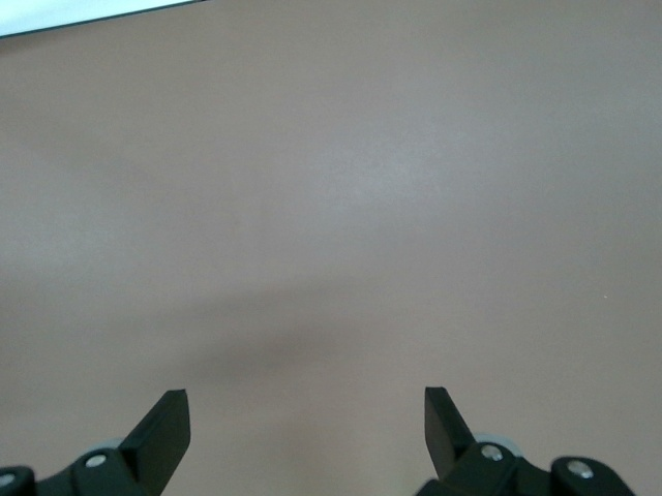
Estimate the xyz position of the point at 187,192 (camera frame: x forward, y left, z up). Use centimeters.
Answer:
(65.1, 23.8, 9.3)

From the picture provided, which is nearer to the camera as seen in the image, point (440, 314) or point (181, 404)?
point (181, 404)

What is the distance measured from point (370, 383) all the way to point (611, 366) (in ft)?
1.315

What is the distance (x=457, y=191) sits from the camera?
642mm

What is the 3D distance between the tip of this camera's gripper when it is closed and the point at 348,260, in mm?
493

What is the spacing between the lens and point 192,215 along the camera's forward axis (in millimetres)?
654

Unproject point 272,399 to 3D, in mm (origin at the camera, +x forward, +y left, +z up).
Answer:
(672, 103, -252)

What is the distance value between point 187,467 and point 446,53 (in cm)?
80.9

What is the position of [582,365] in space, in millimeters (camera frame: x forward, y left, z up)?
(658, -414, -192)

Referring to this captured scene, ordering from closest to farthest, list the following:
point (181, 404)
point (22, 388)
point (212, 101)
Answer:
point (181, 404), point (212, 101), point (22, 388)

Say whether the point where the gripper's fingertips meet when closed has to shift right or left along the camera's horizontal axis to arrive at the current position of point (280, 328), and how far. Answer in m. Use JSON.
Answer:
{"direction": "left", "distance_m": 0.077}

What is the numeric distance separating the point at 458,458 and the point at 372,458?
63.8cm

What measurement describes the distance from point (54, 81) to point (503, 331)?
837mm

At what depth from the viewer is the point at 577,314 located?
0.652m

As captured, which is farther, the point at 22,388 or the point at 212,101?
the point at 22,388

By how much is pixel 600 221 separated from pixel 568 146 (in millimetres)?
133

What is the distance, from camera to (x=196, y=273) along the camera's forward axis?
661mm

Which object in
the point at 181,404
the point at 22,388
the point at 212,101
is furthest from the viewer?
the point at 22,388

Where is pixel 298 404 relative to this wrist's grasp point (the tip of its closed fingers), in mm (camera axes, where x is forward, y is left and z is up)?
(508, 48, -201)

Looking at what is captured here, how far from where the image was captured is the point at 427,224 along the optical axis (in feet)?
2.122

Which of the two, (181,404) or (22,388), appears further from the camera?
(22,388)

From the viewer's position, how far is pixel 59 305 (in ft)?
2.192

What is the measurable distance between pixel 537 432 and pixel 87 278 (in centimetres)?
79.8

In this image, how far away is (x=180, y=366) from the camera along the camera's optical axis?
67.1cm

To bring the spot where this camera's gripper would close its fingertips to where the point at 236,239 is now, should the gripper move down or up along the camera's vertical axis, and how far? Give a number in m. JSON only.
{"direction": "up", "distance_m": 0.077}

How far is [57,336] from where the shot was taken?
0.672 meters

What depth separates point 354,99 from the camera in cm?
63.3
